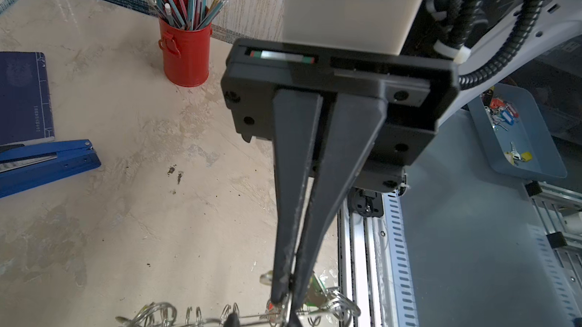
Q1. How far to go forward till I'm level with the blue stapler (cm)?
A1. 25.1 cm.

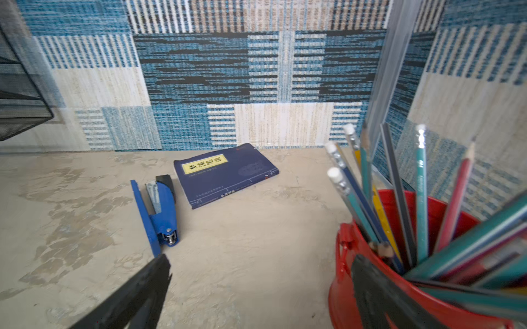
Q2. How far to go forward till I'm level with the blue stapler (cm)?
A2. 12.7 cm.

